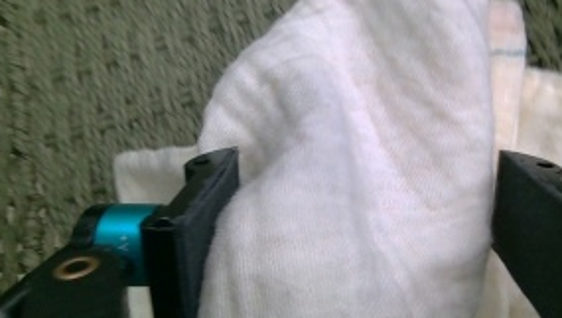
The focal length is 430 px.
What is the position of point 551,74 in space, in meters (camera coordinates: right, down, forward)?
(0.095, -0.030, 0.141)

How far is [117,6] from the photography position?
172mm

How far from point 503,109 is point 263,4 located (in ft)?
0.306

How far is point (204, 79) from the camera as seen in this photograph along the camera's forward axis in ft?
0.519

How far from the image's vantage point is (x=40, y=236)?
15.5cm

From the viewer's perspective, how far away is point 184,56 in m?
0.162

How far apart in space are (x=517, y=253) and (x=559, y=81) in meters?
0.083

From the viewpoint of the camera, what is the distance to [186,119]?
0.157 m

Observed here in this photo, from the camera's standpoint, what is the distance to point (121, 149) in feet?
0.523

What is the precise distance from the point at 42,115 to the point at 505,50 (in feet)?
0.547

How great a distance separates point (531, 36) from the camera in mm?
148

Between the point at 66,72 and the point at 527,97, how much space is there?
0.167 m

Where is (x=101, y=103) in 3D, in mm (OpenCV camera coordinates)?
(-65, -20, 164)

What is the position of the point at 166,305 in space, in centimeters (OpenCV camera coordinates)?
(-2.0, 2.6, 7.8)

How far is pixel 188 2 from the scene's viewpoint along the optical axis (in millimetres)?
166

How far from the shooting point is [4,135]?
0.548 ft
